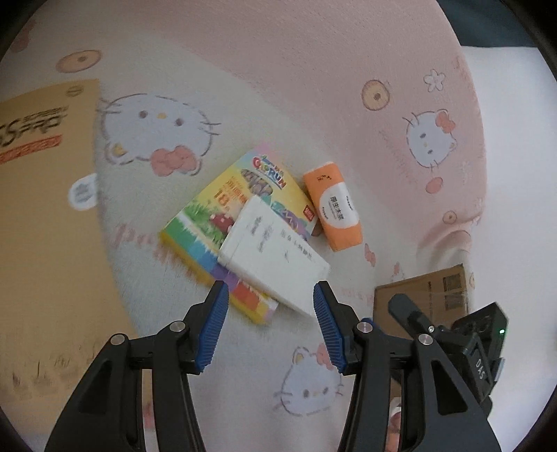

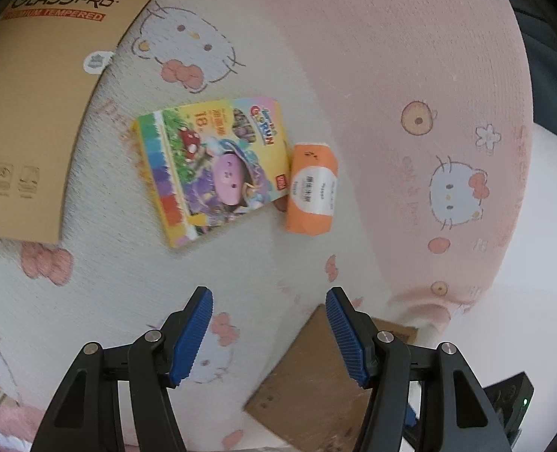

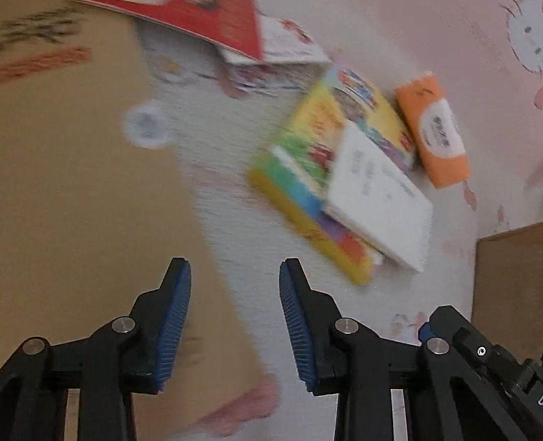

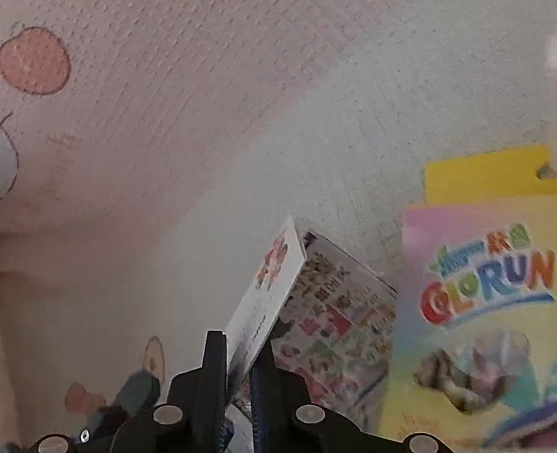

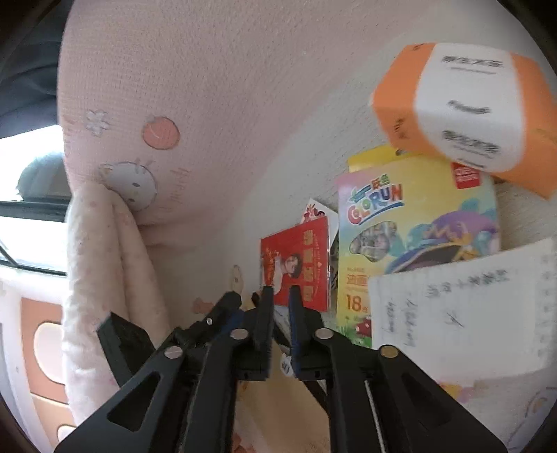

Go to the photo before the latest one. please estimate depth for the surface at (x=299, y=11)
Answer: 0.195 metres
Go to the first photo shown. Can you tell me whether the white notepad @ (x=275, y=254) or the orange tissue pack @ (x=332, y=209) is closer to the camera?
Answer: the white notepad
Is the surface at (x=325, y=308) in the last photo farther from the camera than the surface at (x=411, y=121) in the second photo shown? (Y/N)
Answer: N
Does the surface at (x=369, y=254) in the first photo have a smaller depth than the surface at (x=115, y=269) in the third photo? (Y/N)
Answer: N
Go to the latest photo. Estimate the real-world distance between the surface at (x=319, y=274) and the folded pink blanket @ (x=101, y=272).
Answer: 0.325 metres
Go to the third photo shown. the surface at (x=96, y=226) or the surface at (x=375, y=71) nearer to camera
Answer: the surface at (x=96, y=226)
